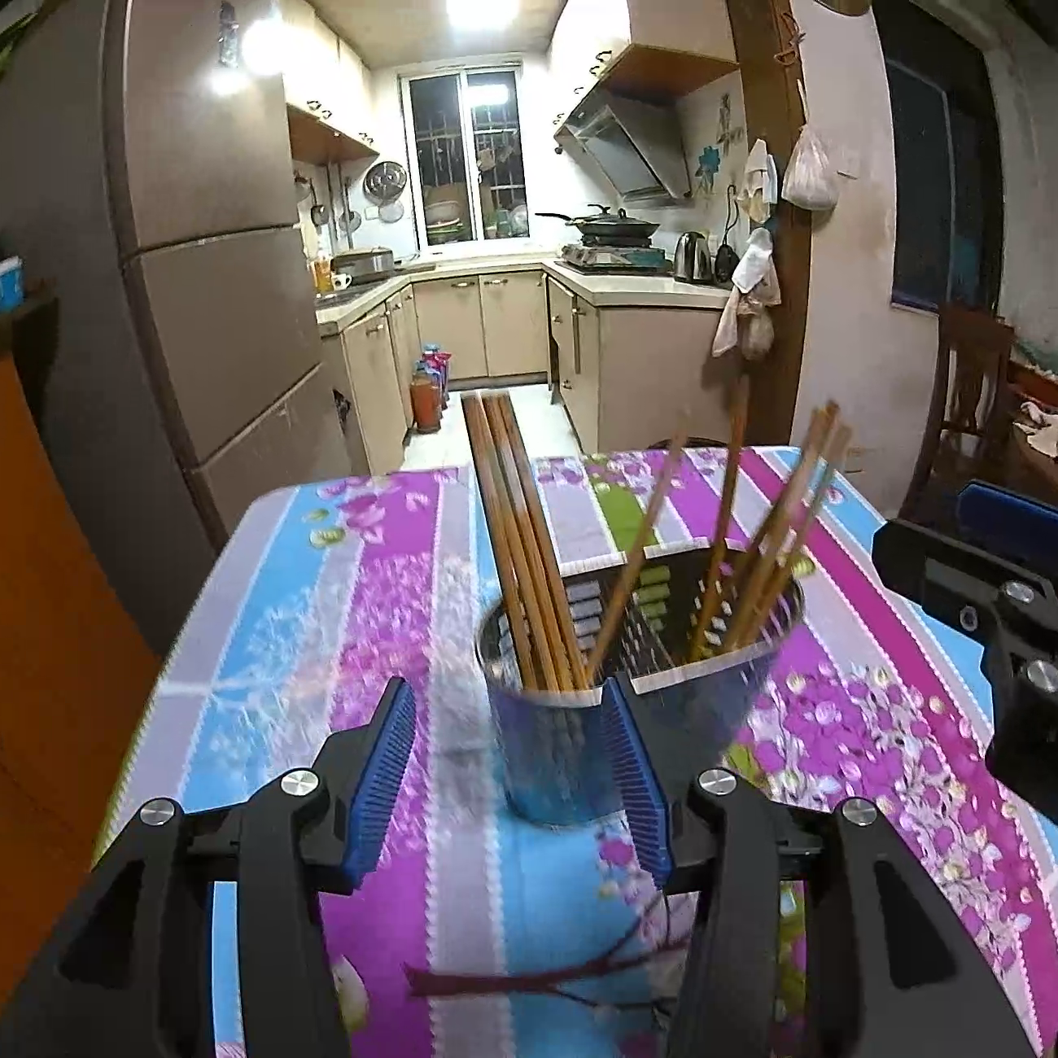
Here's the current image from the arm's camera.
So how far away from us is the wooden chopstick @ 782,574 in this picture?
21.6 centimetres from the camera.
